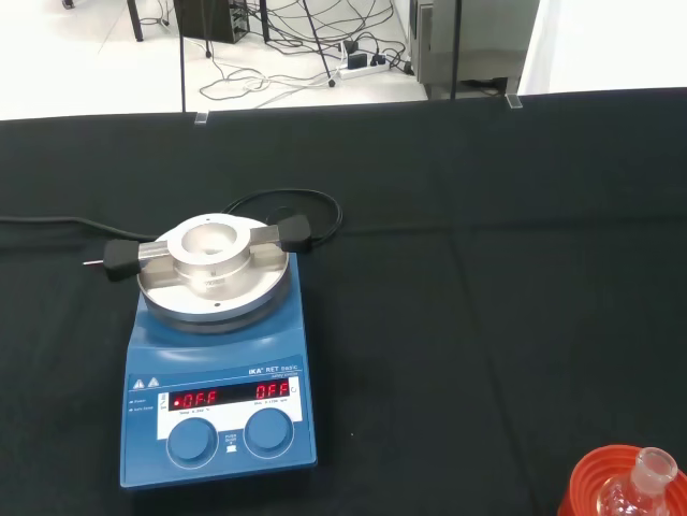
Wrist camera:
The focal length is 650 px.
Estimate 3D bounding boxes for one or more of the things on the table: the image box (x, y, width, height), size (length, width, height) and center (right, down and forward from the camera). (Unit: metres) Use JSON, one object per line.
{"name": "blue magnetic hotplate stirrer", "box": [120, 214, 197, 274], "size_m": [0.234, 0.157, 0.106], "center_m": [-0.114, 0.077, 0.597]}

